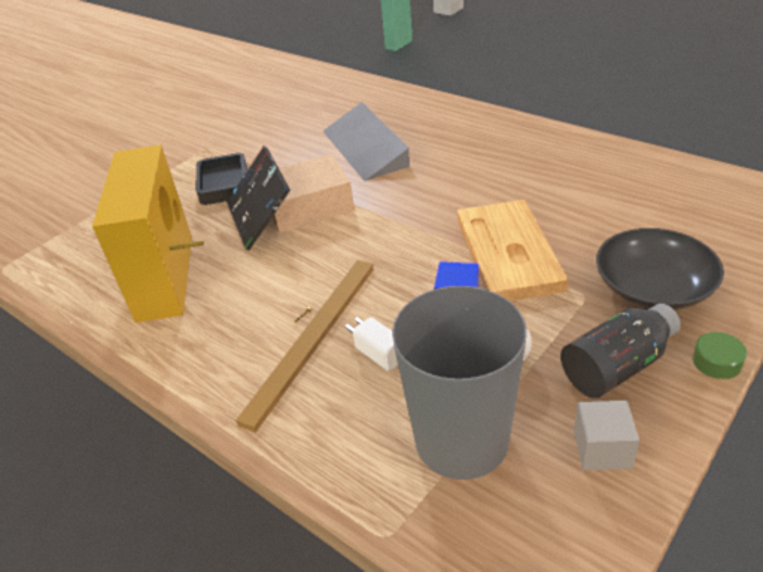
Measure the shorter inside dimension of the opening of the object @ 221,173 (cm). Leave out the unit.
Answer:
5.5
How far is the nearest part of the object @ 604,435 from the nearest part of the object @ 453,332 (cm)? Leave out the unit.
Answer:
5.2
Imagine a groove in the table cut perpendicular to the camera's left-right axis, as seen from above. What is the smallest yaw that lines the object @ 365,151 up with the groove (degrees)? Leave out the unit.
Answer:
19
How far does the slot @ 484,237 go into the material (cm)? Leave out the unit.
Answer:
0.5
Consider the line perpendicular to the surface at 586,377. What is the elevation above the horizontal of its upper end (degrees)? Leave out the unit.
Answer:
0
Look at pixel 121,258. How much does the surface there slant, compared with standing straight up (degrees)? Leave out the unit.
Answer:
0
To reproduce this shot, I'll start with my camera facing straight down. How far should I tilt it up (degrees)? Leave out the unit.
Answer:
49
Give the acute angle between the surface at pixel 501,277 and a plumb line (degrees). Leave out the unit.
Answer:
90
